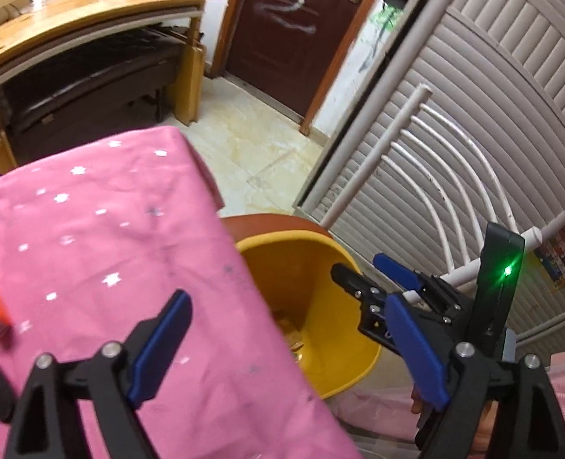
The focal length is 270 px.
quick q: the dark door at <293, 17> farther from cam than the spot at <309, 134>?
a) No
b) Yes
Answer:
a
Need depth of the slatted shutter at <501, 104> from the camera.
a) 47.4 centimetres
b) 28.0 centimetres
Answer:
a
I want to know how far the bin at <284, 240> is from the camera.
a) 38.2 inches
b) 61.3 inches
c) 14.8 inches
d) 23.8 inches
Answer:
c
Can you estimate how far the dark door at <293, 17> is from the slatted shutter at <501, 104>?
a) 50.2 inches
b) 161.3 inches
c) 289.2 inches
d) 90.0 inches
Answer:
a
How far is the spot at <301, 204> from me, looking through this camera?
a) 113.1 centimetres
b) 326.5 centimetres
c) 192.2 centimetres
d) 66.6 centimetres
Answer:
a
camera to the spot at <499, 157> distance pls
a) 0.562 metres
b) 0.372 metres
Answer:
a
